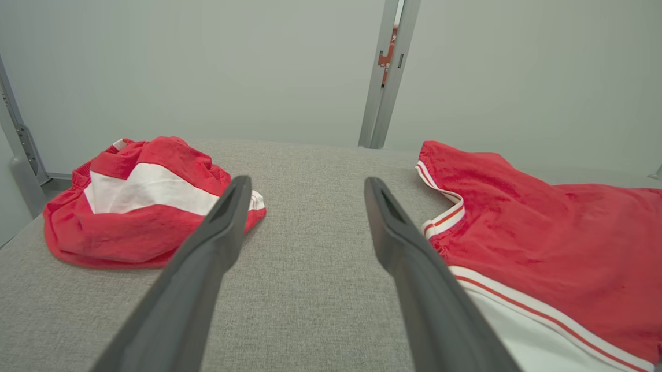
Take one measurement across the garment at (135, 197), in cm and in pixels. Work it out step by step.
Physical size: about 14.2 cm
Edges: (82, 266), (182, 139)
Size in pixels = sqrt((182 - 82)^2 + (266 - 139)^2) = 162 px
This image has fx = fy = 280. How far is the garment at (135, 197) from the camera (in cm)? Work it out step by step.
Depth = focal length * physical size / size in pixels = 280 * 14.2 / 162 = 24.5 cm
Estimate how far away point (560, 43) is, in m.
0.682
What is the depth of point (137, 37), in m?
0.670
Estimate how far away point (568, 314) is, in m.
0.210
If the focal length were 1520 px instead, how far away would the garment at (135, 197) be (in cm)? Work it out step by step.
Depth = focal length * physical size / size in pixels = 1520 * 14.2 / 162 = 133.2 cm
